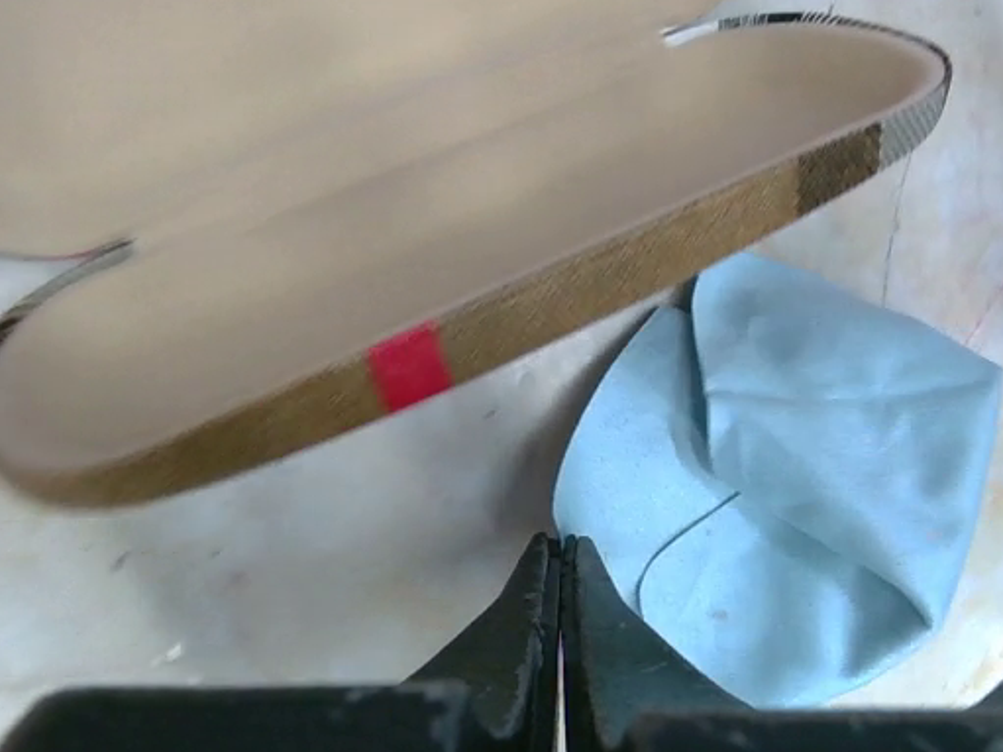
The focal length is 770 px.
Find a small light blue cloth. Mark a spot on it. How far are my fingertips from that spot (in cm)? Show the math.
Where the fingertips would meet: at (564, 557), depth ≈ 14.9 cm
Small light blue cloth: at (778, 458), depth ≈ 15.1 cm
Forward = object depth - fingertip depth = 15.1 - 14.9 = 0.2 cm
Right of the fingertips ≈ 4.2 cm
Down from the fingertips ≈ -1.9 cm
Distance = √(forward² + right² + down²) = √(0.2² + 4.2² + (-1.9)²) = 4.6 cm
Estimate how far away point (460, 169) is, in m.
0.150
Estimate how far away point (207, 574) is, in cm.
14.0
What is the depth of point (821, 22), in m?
0.157
